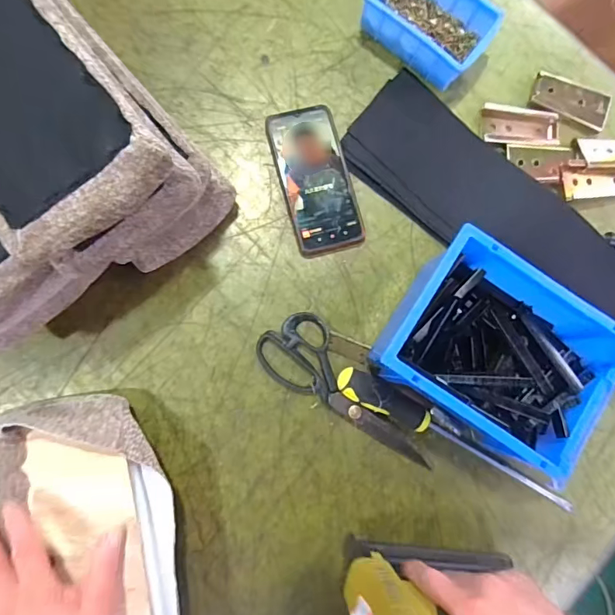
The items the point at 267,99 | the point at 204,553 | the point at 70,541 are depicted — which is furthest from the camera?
the point at 267,99

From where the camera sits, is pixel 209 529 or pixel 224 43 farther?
pixel 224 43

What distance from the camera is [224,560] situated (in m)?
0.466

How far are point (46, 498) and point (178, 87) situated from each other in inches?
17.88

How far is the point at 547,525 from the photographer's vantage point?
1.642ft

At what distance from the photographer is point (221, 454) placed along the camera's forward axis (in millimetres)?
477

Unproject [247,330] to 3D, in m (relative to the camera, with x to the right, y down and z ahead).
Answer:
(-0.066, 0.025, 0.494)

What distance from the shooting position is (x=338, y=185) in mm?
512

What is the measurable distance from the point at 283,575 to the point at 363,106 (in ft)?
1.743

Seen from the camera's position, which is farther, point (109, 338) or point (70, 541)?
point (109, 338)

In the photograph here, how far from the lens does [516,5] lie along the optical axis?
56.8 centimetres

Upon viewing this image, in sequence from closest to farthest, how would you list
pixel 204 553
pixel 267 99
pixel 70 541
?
pixel 70 541, pixel 204 553, pixel 267 99

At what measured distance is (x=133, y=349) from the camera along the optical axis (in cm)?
48.3

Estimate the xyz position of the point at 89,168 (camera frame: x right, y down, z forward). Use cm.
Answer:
(-15.6, -9.9, 32.1)

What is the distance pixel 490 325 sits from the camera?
460 mm

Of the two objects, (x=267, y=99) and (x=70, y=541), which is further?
(x=267, y=99)

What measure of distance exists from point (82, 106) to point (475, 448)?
0.491 metres

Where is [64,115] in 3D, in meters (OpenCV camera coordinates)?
(-0.174, -0.138, 0.322)

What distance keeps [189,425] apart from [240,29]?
460 mm

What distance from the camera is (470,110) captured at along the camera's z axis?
0.548m

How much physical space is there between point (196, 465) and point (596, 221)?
0.553 m

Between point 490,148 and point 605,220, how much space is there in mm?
171

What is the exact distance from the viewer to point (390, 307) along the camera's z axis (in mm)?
516
